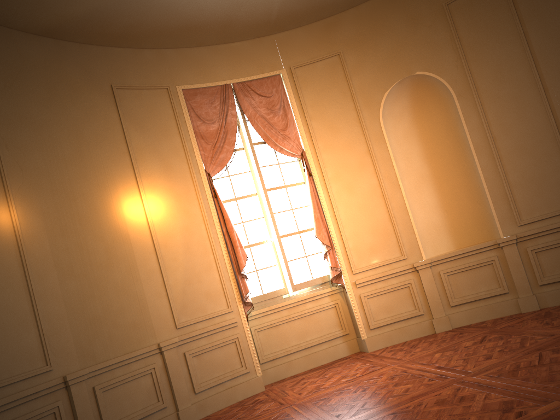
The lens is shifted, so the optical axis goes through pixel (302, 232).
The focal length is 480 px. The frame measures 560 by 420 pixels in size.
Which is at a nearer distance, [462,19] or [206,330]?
[206,330]

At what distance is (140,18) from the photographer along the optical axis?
17.1 feet

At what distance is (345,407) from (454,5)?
15.6ft

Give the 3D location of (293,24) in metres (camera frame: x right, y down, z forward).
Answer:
(-0.11, -2.69, 6.26)

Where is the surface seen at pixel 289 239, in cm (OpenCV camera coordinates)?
(-16, 9, 615)

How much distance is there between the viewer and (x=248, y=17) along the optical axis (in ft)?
19.0

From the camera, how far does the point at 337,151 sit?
621cm

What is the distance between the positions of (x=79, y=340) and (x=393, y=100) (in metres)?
4.63

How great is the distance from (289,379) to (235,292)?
1218mm

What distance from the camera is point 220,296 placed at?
5.57 m

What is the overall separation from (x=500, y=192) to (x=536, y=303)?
133cm

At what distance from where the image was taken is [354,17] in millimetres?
6272

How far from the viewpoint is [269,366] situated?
5900 mm

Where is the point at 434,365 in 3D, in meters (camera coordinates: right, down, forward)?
(1.21, 1.22, 4.44)

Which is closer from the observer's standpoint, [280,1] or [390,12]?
[280,1]

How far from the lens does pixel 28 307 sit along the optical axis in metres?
4.09

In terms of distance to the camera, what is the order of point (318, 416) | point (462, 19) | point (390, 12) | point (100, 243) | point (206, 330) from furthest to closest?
1. point (390, 12)
2. point (462, 19)
3. point (206, 330)
4. point (100, 243)
5. point (318, 416)

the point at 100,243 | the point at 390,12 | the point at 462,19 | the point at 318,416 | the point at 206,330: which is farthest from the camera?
the point at 390,12

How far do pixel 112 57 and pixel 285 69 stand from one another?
2.10m

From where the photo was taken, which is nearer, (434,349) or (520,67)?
(434,349)

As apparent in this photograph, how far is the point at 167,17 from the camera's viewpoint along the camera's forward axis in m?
5.33

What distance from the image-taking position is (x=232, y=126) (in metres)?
6.06

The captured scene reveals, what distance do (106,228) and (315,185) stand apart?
8.35ft
